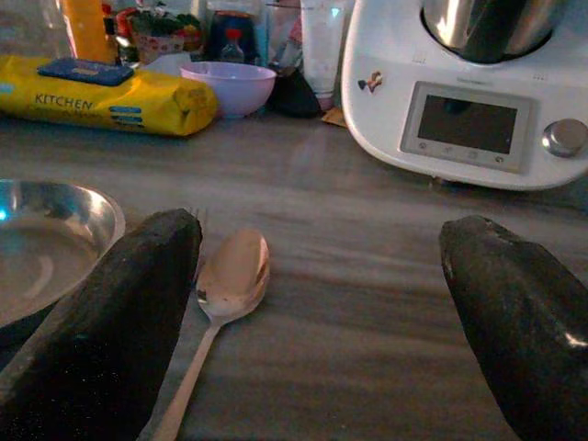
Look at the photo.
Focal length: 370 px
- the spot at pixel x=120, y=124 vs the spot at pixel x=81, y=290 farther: the spot at pixel x=120, y=124
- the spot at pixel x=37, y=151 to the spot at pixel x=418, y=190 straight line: 0.393 m
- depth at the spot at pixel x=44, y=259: 0.218 m
